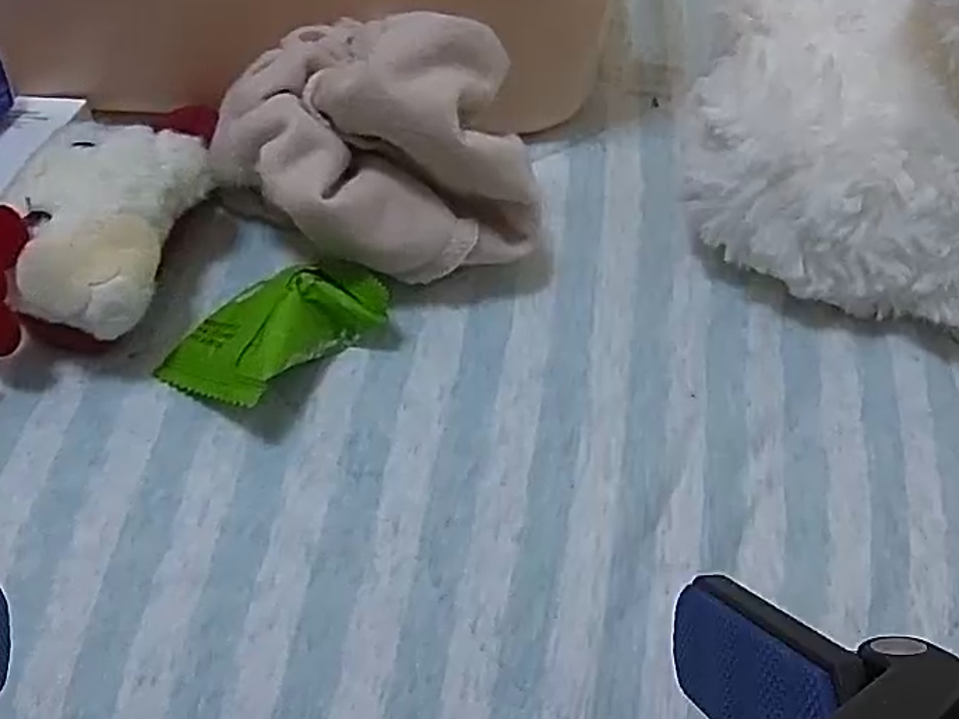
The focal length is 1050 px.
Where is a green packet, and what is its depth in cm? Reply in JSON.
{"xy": [271, 325], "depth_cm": 26.9}
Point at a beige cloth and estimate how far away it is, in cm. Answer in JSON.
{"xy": [384, 159], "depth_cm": 28.5}
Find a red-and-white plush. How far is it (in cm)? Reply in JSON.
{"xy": [81, 242], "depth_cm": 26.2}
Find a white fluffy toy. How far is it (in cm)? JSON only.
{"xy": [935, 102], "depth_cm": 25.6}
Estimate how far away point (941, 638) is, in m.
0.229
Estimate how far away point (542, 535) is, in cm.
25.4
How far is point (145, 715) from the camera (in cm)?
22.5
